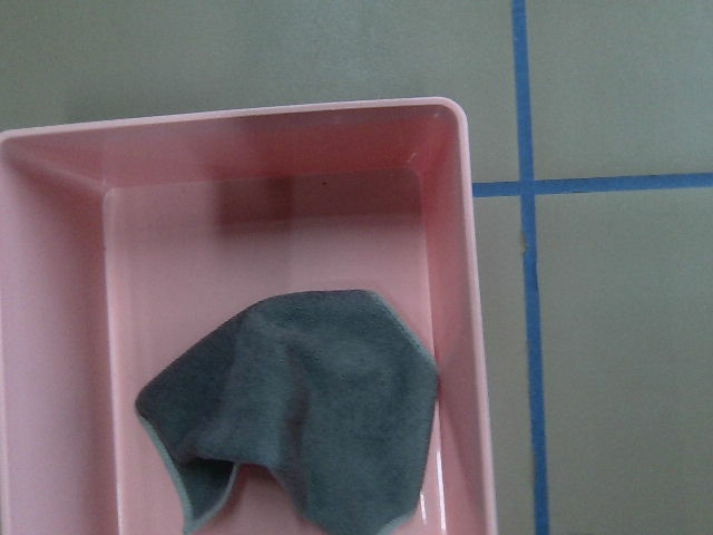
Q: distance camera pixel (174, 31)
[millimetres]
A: Around 375 millimeters.
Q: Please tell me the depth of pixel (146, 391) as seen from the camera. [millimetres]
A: Around 340 millimeters.
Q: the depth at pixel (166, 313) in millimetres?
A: Around 366 millimeters.
